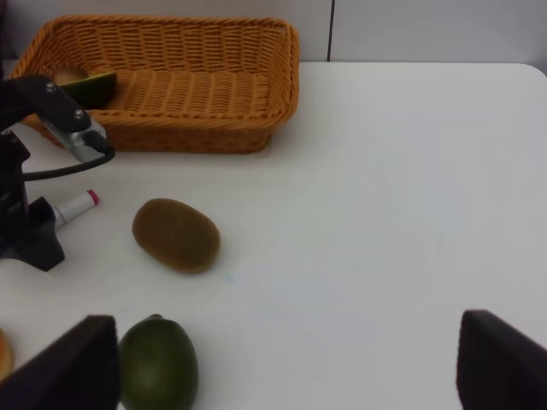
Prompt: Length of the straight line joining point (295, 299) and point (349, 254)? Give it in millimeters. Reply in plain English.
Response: 69 millimeters

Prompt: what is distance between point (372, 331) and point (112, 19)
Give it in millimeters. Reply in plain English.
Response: Close to 452 millimeters.

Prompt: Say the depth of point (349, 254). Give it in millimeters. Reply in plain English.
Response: Point (349, 254) sits about 467 millimeters away.

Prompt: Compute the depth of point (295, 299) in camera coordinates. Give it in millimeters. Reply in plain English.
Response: 434 millimeters, roughly.

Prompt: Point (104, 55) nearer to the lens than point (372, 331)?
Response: No

